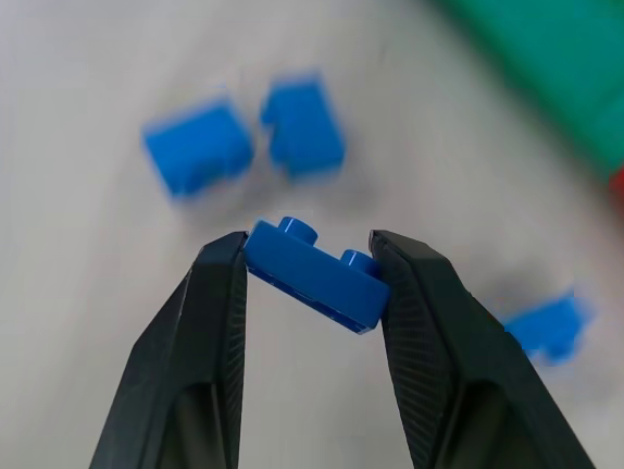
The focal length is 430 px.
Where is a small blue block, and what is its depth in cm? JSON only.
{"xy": [314, 273], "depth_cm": 8.8}
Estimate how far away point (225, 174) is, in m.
0.16
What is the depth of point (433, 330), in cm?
6.5
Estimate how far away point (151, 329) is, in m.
0.07
